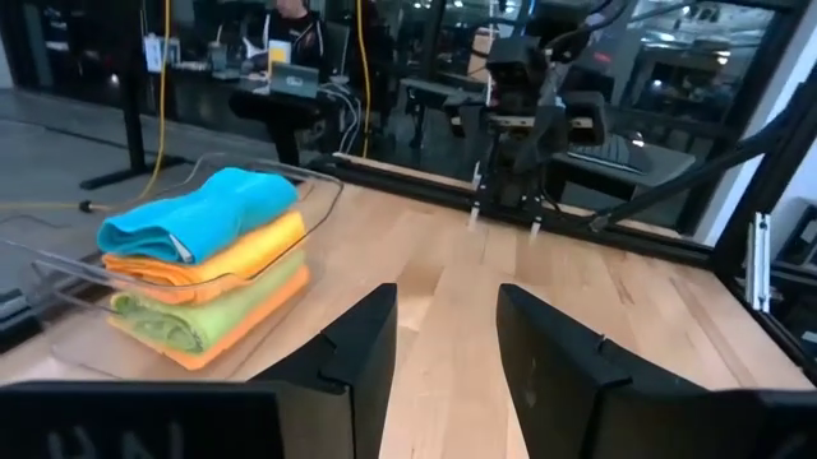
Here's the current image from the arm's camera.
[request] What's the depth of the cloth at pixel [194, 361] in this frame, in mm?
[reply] around 315 millimeters
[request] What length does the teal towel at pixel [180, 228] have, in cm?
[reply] around 15.8 centimeters
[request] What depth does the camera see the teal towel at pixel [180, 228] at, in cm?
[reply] around 29.2 centimeters
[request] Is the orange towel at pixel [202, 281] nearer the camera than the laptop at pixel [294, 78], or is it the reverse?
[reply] the orange towel
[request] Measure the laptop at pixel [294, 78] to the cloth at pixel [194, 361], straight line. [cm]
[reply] around 212.0 centimeters
